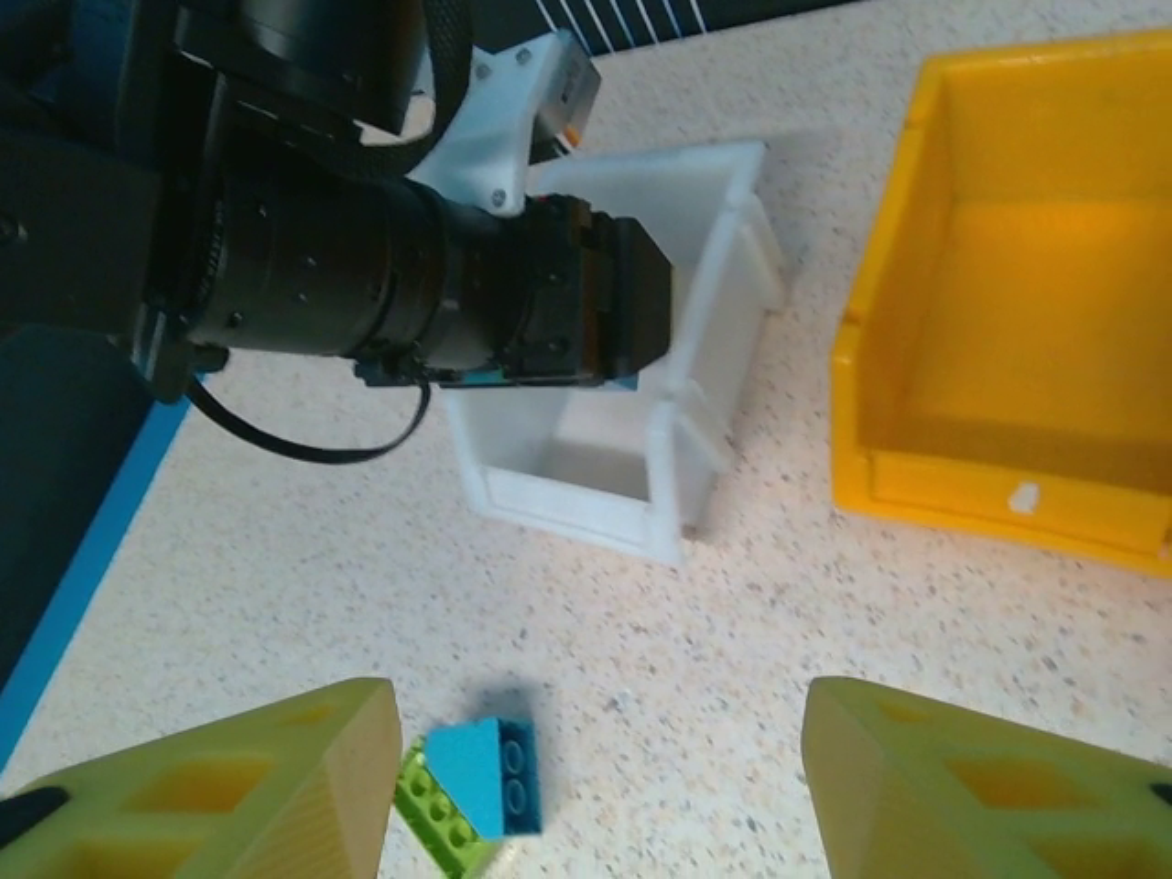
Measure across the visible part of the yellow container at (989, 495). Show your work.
True size ≈ 18.3 cm
Edge pixels: (1000, 50), (1000, 537)
Size in the image = 537 - 50 = 487 px
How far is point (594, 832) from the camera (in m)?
0.301
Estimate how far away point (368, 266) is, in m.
0.192
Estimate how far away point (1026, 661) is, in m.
0.254
